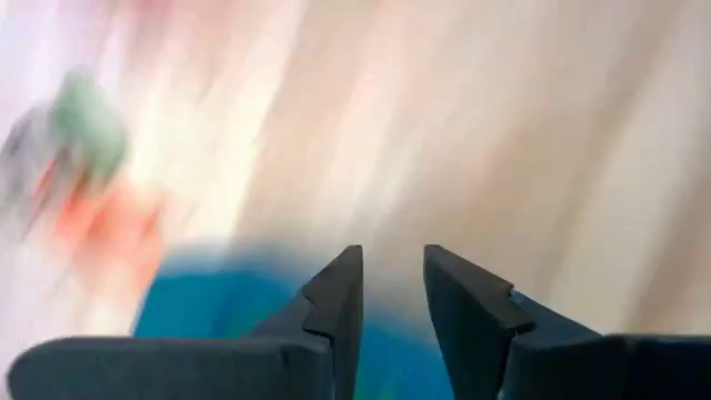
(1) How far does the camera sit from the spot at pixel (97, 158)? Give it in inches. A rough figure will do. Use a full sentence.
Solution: Measured from the camera, the spot at pixel (97, 158) is 10in away.
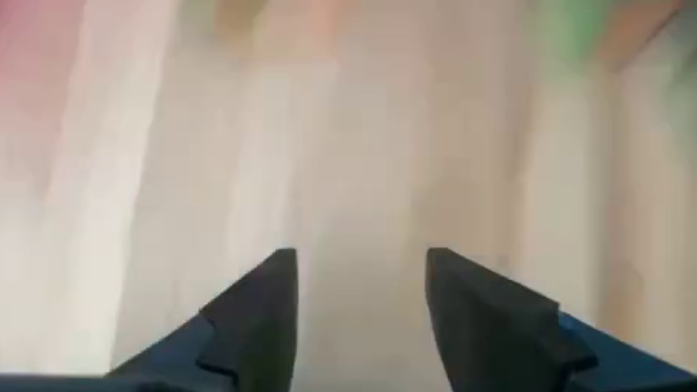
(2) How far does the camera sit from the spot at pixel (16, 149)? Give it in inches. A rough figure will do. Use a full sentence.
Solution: Measured from the camera, the spot at pixel (16, 149) is 10in away.
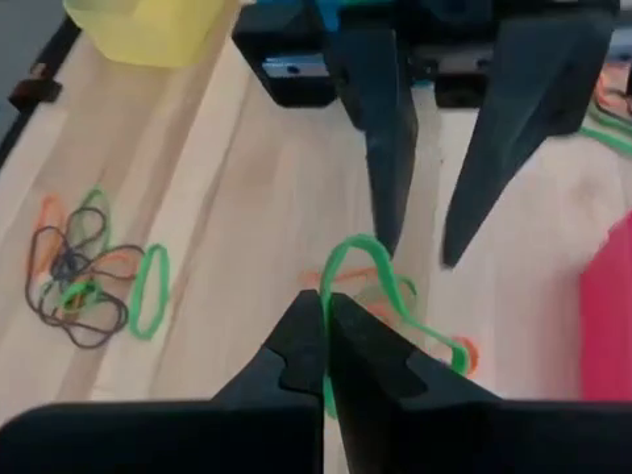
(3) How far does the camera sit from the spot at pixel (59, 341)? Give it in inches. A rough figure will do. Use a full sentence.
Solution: Measured from the camera, the spot at pixel (59, 341) is 13in away.
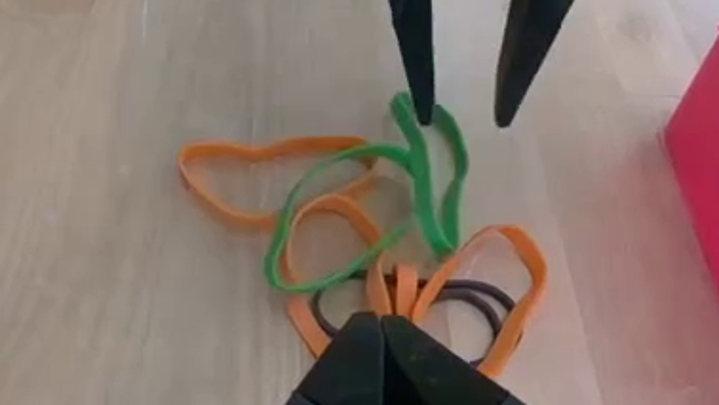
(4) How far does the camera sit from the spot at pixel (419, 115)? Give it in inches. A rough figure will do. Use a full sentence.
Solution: Measured from the camera, the spot at pixel (419, 115) is 8in away.
